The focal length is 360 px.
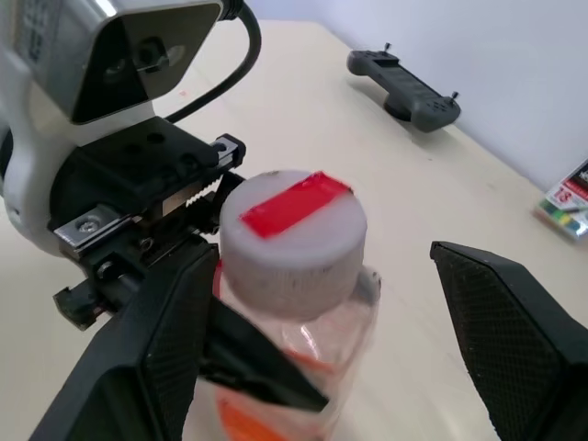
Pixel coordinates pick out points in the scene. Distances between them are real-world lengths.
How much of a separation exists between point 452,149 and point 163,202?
1.838ft

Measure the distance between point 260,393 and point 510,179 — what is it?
59.0 centimetres

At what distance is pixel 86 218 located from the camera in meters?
0.115

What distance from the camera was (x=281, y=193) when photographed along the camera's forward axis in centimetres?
10.6

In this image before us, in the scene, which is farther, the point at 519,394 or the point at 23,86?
the point at 23,86

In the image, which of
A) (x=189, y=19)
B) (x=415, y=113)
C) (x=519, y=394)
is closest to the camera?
(x=519, y=394)

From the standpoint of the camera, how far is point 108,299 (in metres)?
0.117

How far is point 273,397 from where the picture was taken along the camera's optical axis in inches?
4.09

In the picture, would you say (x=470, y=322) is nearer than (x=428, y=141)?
Yes

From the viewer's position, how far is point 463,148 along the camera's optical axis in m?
0.594

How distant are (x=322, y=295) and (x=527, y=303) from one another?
0.053 metres

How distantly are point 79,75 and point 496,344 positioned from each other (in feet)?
0.366

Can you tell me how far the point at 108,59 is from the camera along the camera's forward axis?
3.48 inches

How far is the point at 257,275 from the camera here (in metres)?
0.101

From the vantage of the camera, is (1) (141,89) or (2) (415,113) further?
(2) (415,113)

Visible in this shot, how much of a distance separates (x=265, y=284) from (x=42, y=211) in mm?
90

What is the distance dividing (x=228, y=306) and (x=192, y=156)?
62mm

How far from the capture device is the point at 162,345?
6.2 centimetres

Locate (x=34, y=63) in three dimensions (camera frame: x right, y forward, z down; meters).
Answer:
(-0.066, 0.093, -0.041)

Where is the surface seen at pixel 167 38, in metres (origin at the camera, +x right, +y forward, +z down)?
(-0.033, 0.098, -0.050)

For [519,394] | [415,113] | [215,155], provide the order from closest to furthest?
1. [519,394]
2. [215,155]
3. [415,113]

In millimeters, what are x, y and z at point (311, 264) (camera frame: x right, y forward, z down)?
(6, 99, 12)

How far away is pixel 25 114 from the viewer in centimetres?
10.7
